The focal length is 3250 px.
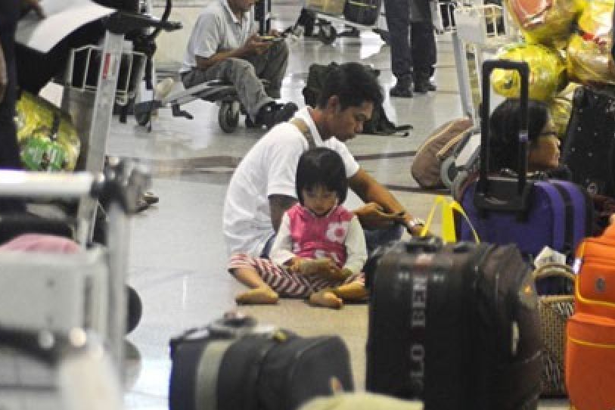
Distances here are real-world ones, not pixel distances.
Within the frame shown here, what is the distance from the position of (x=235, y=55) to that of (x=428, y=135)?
1.36m

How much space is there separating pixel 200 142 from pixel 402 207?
7.09m

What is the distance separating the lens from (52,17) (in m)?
9.74

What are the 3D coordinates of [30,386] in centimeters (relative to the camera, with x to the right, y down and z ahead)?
(-31, 21, 367)

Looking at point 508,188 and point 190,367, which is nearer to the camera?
point 190,367

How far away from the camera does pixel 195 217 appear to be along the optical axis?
15.1m

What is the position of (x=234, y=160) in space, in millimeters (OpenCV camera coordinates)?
(-421, -254, 18648)

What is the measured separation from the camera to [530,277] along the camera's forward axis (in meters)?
7.20

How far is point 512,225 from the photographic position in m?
10.1

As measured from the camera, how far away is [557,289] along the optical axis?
994 centimetres

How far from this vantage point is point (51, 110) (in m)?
11.7

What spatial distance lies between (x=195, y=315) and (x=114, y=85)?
2.86ft

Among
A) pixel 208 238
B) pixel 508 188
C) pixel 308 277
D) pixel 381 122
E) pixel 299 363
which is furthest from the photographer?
pixel 381 122

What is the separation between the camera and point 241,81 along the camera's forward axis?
20881mm

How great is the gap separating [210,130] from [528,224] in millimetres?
11390

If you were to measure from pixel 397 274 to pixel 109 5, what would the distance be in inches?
291

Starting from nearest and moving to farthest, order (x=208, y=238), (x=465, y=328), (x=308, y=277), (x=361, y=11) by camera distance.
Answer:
(x=465, y=328)
(x=308, y=277)
(x=208, y=238)
(x=361, y=11)

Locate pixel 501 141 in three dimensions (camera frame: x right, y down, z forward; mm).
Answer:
(679, -223, 11338)

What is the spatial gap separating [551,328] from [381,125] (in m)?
11.3

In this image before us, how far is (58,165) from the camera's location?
37.8ft

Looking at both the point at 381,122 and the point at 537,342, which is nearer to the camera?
the point at 537,342

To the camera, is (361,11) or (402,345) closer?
(402,345)

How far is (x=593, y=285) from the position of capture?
8345 millimetres
